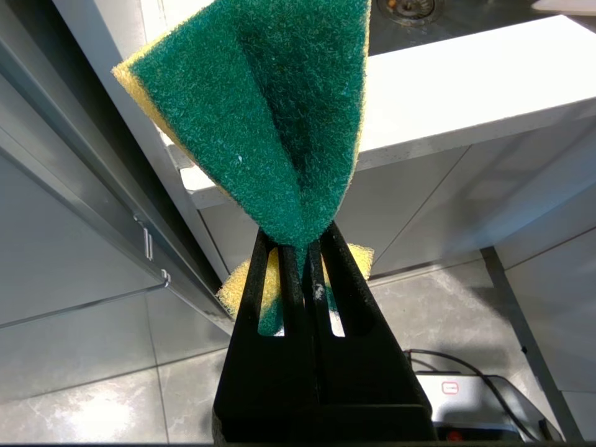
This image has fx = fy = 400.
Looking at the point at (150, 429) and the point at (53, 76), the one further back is the point at (150, 429).
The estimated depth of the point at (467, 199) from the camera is sixty-seven centimetres.
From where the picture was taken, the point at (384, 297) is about one hundred ten centimetres away.
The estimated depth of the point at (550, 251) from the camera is ninety-one centimetres.
